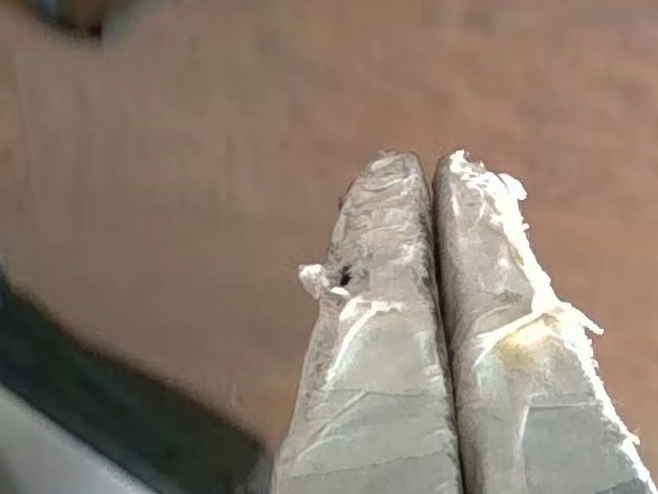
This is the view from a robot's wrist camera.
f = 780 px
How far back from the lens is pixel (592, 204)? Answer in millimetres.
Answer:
556 millimetres
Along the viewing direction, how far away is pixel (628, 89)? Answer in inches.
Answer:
21.1 inches
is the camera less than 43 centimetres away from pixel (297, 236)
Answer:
no
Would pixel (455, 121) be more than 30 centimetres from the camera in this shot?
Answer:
yes
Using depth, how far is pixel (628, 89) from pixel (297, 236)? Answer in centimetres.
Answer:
26.1 centimetres
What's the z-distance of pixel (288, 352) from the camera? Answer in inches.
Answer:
23.8 inches
